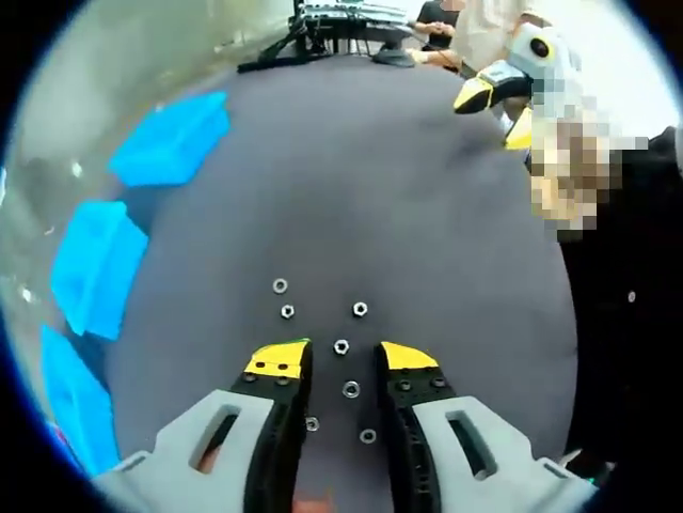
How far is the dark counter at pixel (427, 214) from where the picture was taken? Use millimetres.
about 169 millimetres
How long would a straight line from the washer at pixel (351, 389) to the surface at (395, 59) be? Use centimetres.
about 57.5 centimetres
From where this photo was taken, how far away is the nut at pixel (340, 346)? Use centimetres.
about 12.3 centimetres
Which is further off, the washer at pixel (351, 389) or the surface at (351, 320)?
the surface at (351, 320)
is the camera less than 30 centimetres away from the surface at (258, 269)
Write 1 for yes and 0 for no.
1
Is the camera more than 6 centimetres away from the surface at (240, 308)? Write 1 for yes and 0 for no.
1
